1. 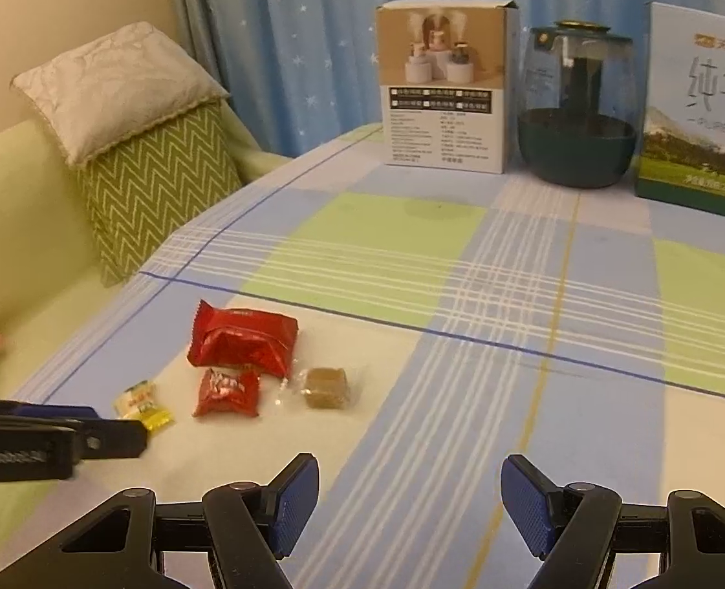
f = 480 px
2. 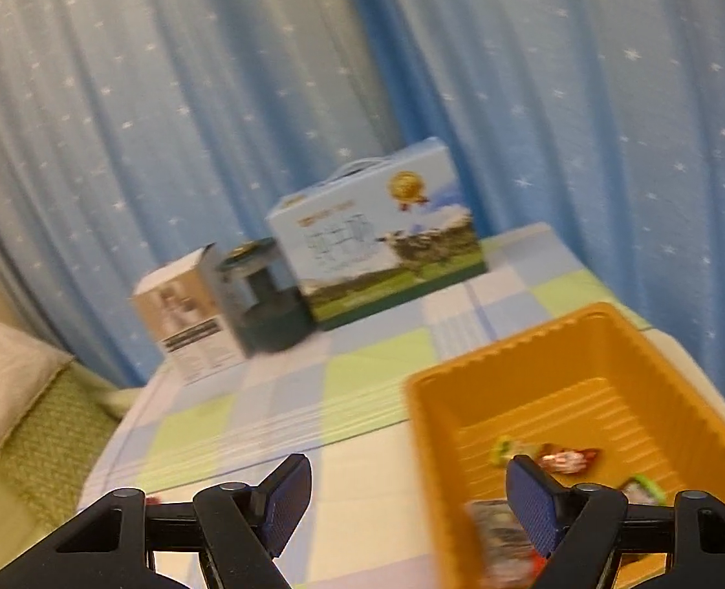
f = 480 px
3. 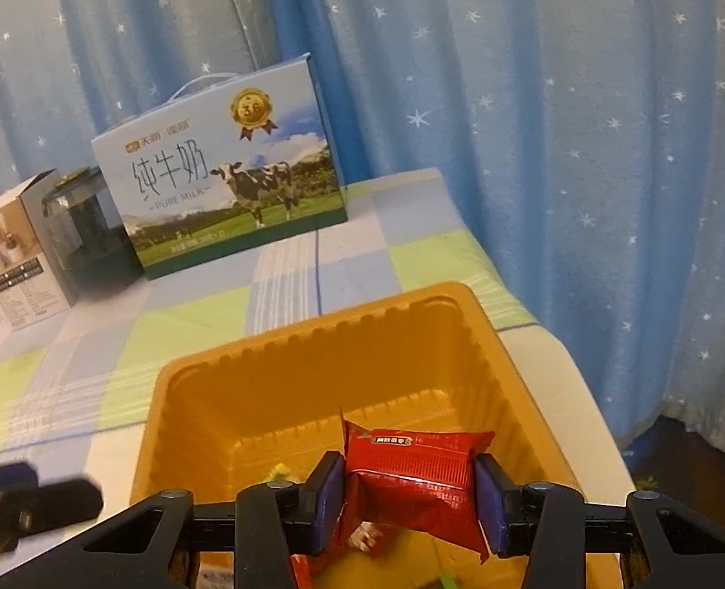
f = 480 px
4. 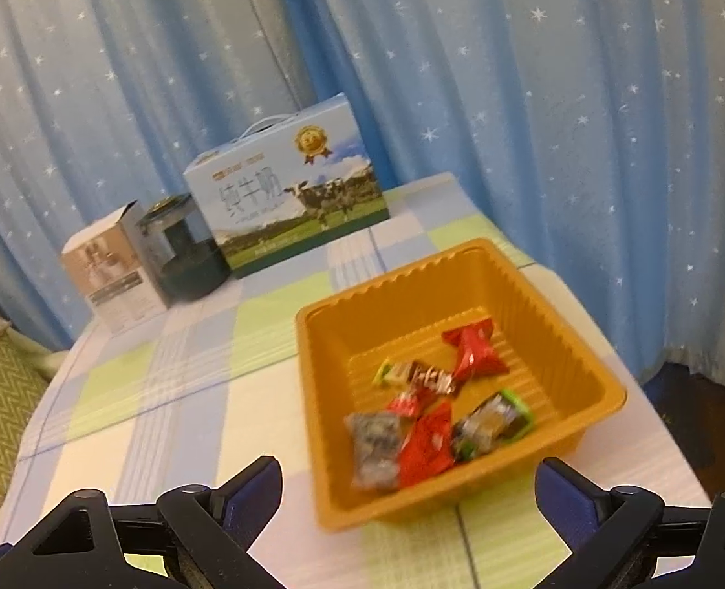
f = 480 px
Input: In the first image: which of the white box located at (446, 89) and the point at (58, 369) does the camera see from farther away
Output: The white box located at (446, 89)
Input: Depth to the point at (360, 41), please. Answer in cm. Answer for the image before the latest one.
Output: 61.9 cm
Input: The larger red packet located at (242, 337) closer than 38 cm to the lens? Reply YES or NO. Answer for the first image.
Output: YES
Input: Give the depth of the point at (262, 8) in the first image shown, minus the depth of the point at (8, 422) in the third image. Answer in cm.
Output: 70.3 cm
